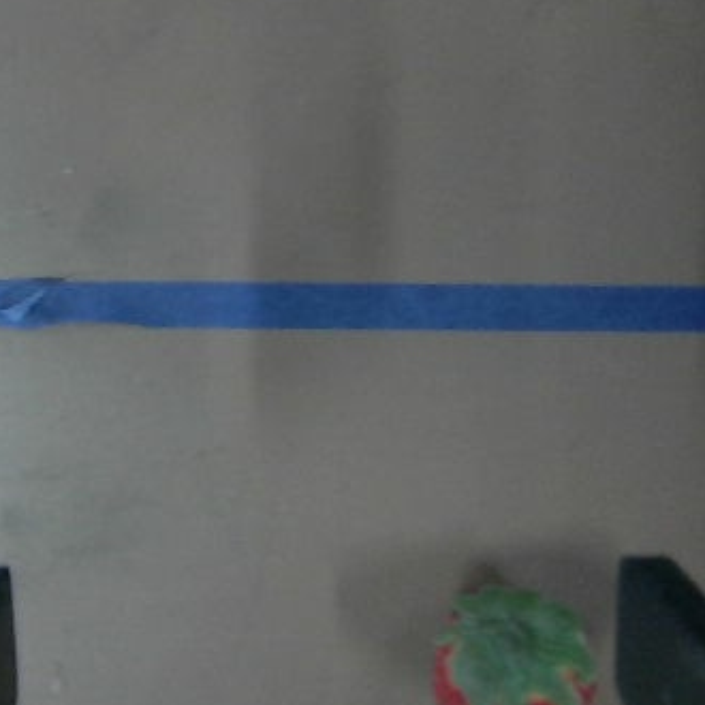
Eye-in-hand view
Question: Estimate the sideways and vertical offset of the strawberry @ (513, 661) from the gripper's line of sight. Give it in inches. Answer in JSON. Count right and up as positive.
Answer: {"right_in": 1.7, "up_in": -1.2}

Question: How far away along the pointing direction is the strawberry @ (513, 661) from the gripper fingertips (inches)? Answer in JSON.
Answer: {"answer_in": 1.2}

